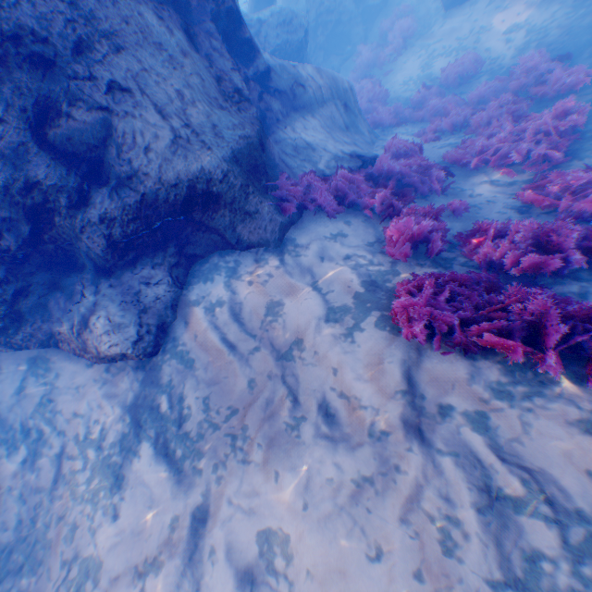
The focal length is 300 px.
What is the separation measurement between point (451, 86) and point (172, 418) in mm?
13980

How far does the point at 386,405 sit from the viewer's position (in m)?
3.34

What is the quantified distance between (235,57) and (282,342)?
6.75 metres

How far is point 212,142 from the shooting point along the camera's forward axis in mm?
4574

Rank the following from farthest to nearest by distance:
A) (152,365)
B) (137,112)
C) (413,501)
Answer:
1. (152,365)
2. (137,112)
3. (413,501)

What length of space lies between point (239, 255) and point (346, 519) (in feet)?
14.3

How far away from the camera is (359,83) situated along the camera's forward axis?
13656mm

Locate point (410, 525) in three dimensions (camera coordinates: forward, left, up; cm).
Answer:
(265, -102, -206)

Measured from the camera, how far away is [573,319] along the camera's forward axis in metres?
3.00

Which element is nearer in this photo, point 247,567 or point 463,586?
point 463,586

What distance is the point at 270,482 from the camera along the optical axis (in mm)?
3350

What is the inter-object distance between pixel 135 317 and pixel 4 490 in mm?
3268

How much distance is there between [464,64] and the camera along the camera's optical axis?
424 inches

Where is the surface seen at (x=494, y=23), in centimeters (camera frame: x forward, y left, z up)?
(1088, -729, 1002)

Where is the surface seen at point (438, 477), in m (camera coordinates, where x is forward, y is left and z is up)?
(2.78, -1.34, -1.70)

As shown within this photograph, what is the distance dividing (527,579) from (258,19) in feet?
52.4

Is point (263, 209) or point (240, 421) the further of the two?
point (263, 209)

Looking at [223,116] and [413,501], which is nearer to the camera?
[413,501]

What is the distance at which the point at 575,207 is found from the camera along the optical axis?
15.3 ft

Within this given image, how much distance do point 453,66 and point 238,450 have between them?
1439 centimetres

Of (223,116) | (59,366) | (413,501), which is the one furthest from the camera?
(59,366)

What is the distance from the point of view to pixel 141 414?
468cm

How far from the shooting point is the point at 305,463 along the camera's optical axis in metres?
3.31
